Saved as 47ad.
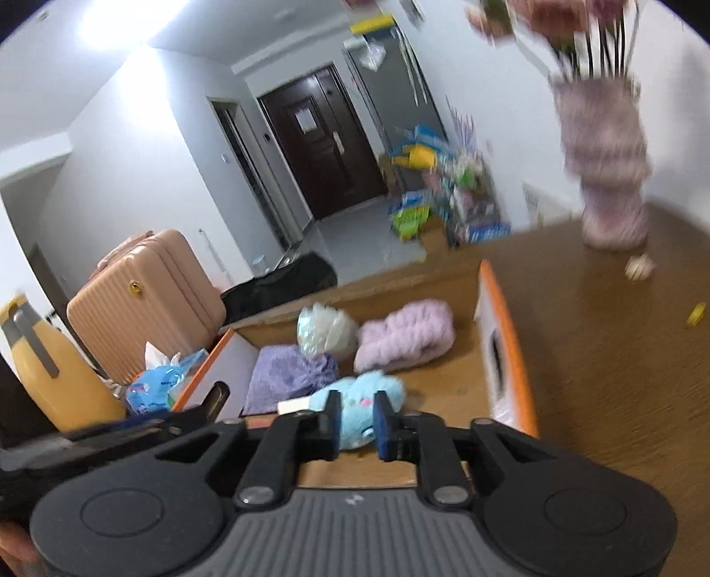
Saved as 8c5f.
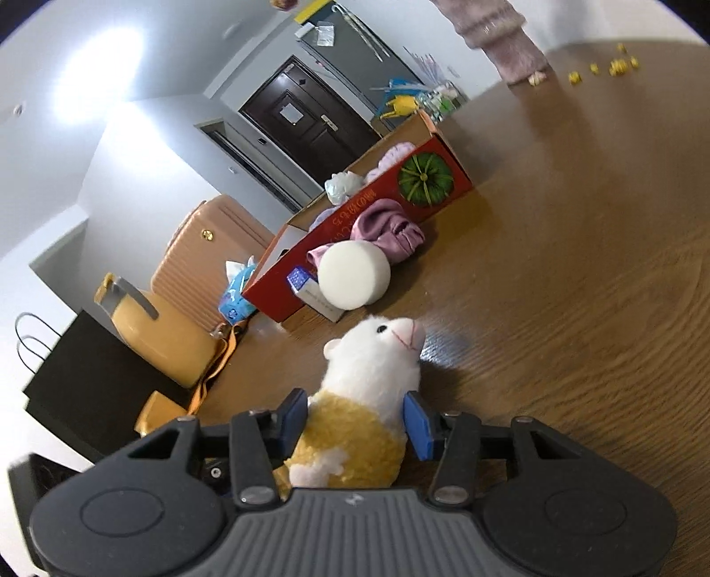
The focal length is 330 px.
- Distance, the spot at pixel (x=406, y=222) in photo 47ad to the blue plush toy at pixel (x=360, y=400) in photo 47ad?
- 8.2 feet
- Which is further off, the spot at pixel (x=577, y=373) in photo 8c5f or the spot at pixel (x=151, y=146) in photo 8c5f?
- the spot at pixel (x=151, y=146) in photo 8c5f
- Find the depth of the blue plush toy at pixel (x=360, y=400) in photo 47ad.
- 0.9 feet
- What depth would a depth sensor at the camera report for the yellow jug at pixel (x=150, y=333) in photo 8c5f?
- 2.0 feet
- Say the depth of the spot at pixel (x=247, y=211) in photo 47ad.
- 9.7 feet
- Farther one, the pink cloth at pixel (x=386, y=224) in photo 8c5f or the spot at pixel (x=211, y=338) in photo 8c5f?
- the spot at pixel (x=211, y=338) in photo 8c5f
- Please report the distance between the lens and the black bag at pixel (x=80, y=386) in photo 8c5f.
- 1.6 feet
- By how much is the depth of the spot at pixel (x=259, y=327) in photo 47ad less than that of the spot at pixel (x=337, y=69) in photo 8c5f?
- 6.2 feet
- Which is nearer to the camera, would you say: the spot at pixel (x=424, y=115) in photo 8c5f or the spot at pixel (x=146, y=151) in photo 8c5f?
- the spot at pixel (x=424, y=115) in photo 8c5f
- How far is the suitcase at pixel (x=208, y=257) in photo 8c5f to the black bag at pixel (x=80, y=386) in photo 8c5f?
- 1.3 feet
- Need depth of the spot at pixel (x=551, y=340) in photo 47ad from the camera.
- 0.9 feet
